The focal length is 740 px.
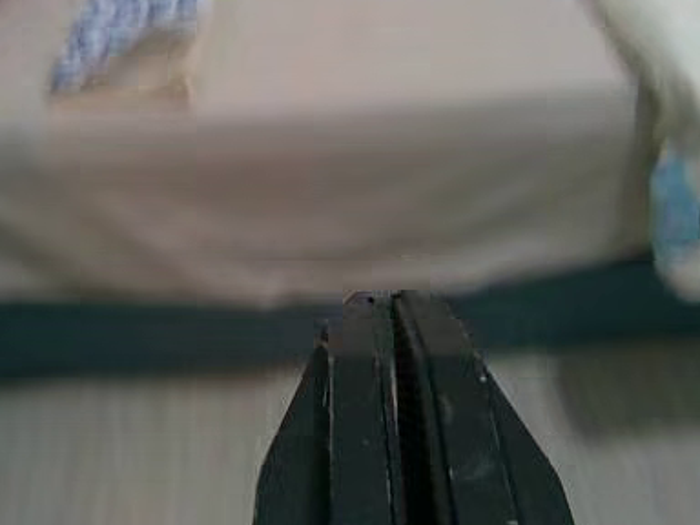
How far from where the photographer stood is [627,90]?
2.219 ft

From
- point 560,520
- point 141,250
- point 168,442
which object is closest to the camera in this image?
point 560,520

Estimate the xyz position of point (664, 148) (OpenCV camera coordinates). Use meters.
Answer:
(0.279, -0.102, 0.659)

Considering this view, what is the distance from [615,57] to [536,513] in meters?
0.703

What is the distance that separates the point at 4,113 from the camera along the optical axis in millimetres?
655

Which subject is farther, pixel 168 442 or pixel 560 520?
pixel 168 442

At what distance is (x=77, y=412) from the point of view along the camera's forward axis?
960mm

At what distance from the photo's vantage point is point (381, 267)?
78.9 centimetres

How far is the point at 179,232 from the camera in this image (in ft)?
2.389

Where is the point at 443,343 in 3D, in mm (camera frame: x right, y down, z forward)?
(11, 10, 90)

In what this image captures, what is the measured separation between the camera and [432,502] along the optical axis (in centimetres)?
7.3

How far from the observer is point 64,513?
0.865m

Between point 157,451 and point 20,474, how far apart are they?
0.558ft

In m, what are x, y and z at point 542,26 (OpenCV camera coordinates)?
(0.193, -0.238, 0.736)

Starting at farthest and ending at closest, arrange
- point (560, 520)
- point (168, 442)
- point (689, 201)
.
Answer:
point (168, 442) → point (689, 201) → point (560, 520)

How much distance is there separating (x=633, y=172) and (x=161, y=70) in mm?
467

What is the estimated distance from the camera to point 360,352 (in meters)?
0.087

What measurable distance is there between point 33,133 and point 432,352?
64.9 centimetres

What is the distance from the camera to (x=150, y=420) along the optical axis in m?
0.949

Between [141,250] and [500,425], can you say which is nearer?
[500,425]

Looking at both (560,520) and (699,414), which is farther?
(699,414)

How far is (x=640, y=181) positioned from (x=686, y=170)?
10.8 cm

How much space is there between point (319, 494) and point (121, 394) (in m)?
0.968
